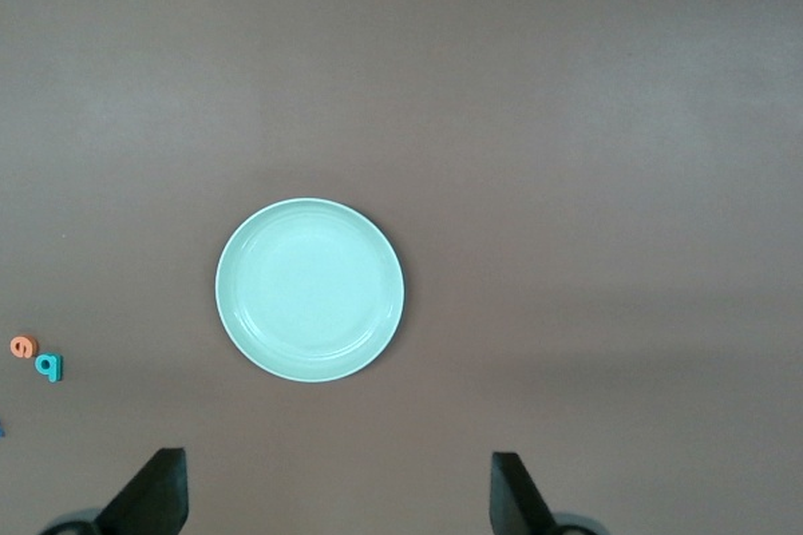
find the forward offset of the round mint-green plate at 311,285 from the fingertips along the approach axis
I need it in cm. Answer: 40.0 cm.
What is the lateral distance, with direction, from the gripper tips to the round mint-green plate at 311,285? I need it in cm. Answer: 5.8 cm left.
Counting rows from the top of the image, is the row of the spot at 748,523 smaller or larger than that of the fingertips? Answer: Larger.
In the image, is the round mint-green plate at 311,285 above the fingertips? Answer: Yes.
